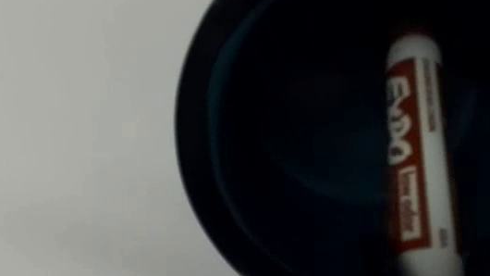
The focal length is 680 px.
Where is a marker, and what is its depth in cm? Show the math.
Pixel: (422, 166)
Endpoints: (390, 192), (451, 185)
Size in the image = √((451 − 390)² + (192 − 185)²) = 61 px
Actual size ≈ 1.5 cm
Depth = focal length × actual size ÷ size in the image = 680 × 1.5 ÷ 61 = 16.7 cm
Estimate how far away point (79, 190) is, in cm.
25.6
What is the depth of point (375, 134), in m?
0.217
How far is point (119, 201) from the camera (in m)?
0.258
